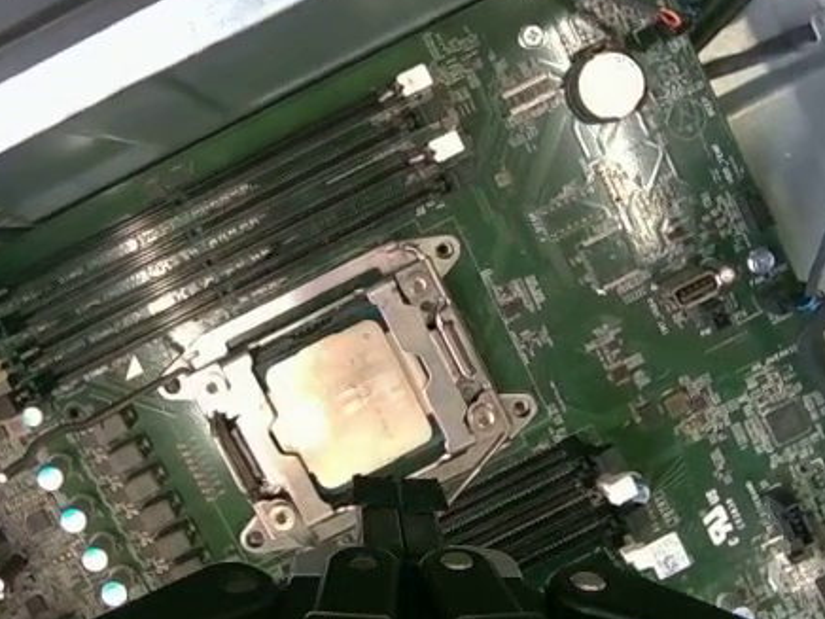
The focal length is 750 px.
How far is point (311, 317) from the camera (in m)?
0.23
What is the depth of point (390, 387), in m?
0.23
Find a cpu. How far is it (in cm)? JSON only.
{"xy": [347, 404], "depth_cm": 23.0}
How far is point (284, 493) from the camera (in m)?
0.24
